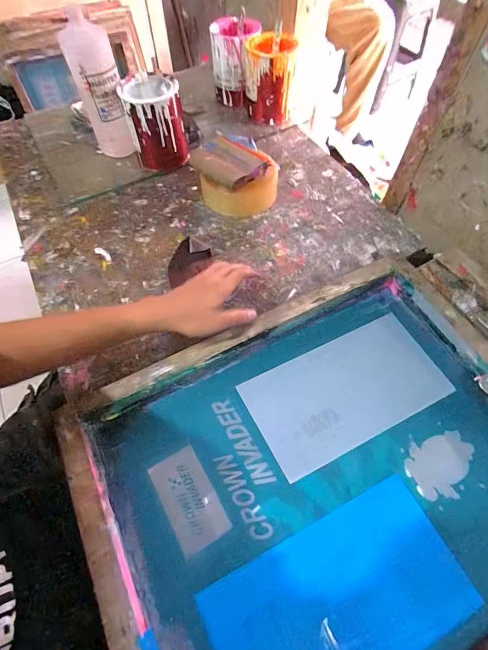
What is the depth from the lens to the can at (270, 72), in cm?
74.6
